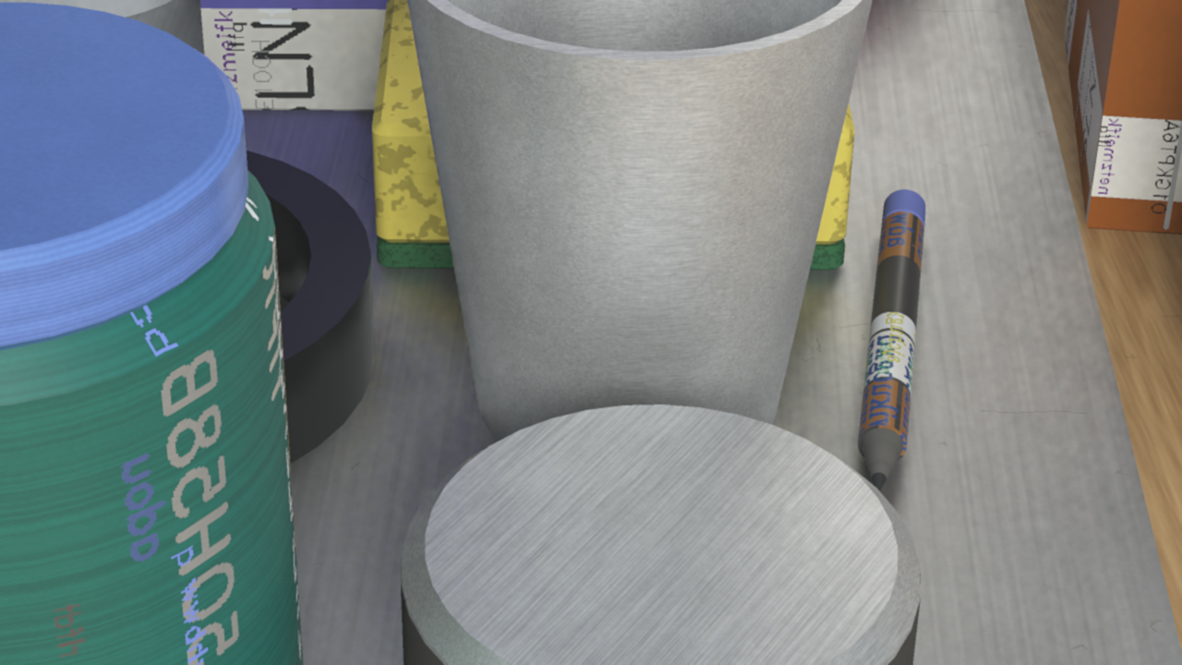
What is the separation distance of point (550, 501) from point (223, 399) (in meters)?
0.083

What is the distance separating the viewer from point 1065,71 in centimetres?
62.3

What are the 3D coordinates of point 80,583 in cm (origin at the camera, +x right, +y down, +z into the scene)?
(-7.0, 3.4, 34.2)

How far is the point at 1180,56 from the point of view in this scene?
53.4 centimetres

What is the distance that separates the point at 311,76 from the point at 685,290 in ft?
0.584

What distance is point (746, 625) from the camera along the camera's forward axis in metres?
0.388

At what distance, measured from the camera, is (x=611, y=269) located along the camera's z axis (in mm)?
440

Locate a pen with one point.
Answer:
(892, 335)

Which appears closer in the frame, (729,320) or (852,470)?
(852,470)

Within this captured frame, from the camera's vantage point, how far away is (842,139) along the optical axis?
1.712ft

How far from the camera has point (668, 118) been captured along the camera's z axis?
16.46 inches

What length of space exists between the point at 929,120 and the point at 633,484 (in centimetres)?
21.0

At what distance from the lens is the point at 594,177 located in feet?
1.401

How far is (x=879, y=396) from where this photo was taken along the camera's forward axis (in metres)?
0.485

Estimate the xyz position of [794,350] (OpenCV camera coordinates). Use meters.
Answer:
(0.042, 0.004, 0.515)

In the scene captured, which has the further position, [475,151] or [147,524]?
[475,151]

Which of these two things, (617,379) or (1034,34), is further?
(1034,34)

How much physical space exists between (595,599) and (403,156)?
157mm
